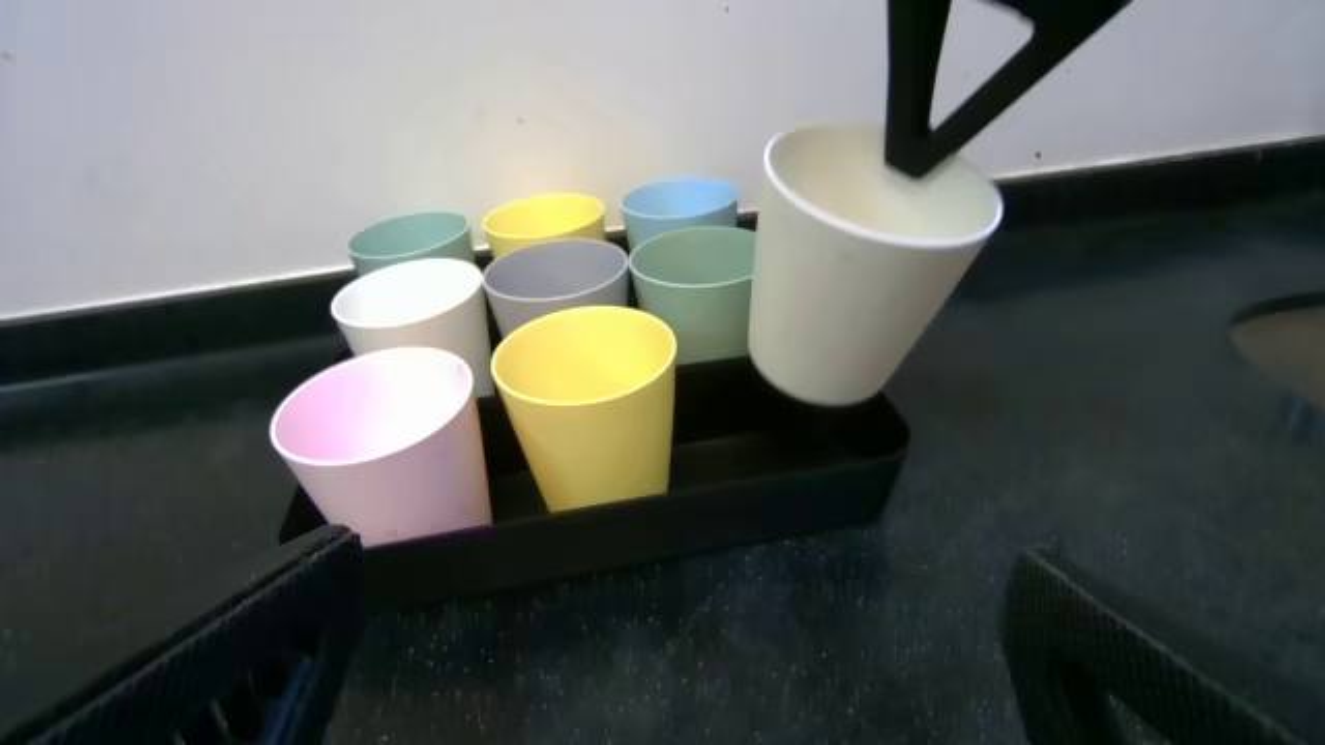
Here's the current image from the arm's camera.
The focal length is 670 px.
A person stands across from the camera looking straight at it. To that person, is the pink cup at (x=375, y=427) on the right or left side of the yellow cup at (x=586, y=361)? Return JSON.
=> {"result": "right"}
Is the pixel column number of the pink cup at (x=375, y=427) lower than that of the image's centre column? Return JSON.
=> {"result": "yes"}
